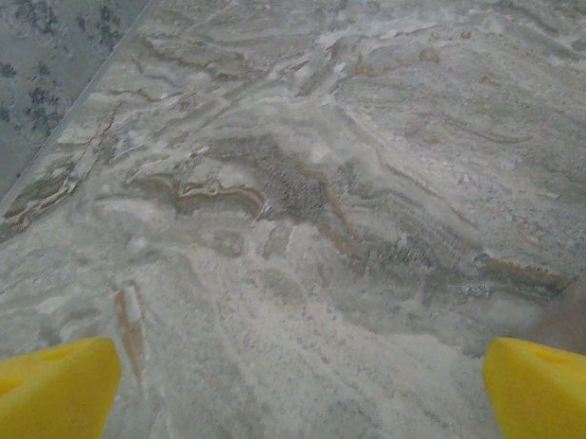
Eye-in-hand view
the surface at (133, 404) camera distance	16.5 cm
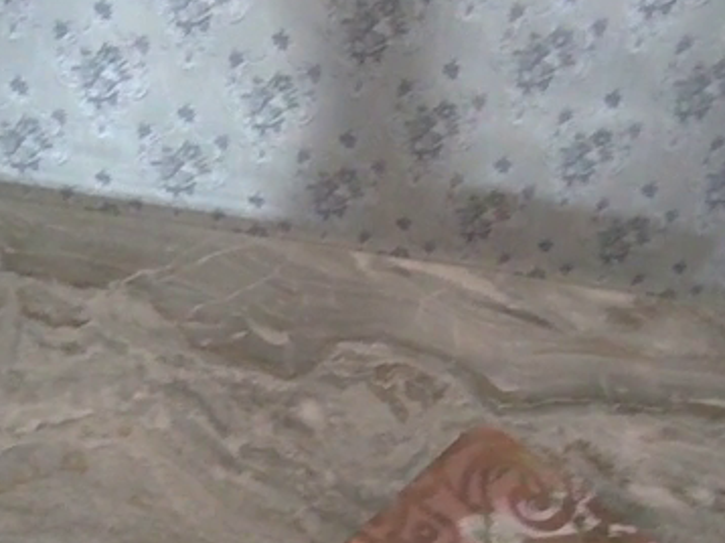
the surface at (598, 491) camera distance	48.3 cm
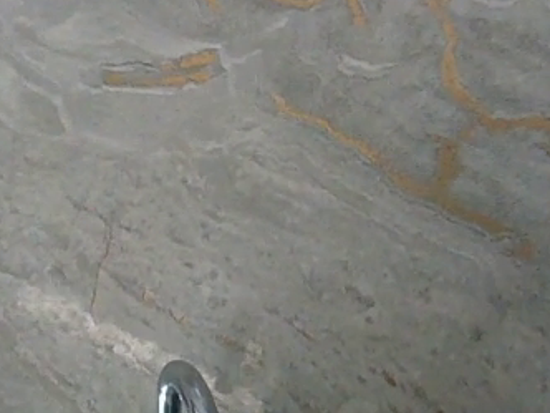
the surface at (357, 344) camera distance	11.3 cm
